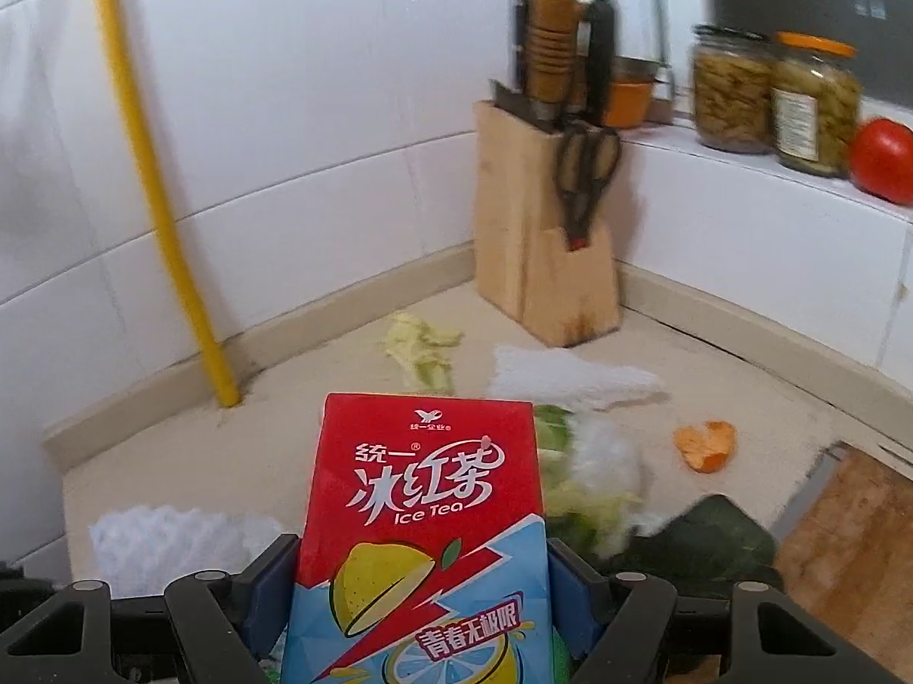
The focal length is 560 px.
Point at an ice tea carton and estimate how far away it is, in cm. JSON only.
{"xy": [419, 602], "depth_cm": 11.2}
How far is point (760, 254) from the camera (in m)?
0.392
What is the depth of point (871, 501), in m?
0.266
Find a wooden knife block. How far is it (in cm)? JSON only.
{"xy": [557, 292], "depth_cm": 46.2}
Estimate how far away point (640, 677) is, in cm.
6.3
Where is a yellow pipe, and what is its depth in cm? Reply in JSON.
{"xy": [121, 87], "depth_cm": 33.9}
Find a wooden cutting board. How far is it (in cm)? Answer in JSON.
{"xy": [884, 561], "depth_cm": 23.2}
